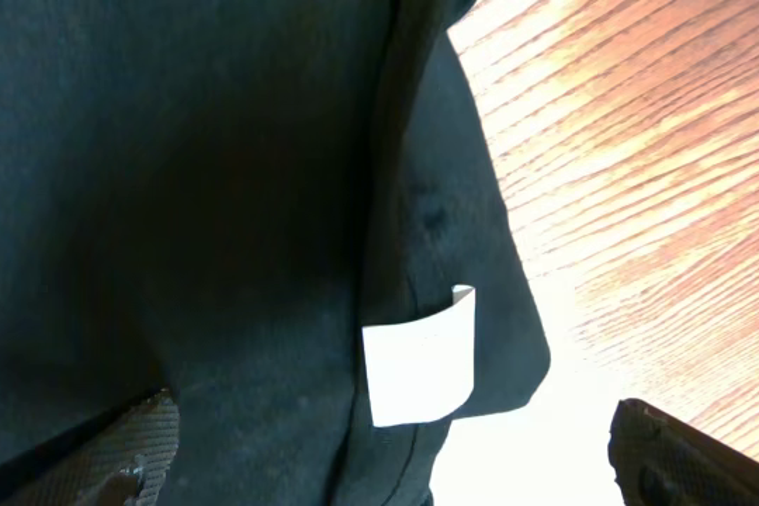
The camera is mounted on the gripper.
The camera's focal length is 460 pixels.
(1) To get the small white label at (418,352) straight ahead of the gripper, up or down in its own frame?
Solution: down
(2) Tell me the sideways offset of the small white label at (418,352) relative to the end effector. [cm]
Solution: right: 1.0 centimetres
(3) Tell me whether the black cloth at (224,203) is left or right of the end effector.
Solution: left
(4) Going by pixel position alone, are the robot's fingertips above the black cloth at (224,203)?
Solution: no
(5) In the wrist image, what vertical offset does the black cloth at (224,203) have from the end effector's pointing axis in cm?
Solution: up: 1.7 centimetres
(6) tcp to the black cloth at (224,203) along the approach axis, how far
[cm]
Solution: around 8.3 centimetres
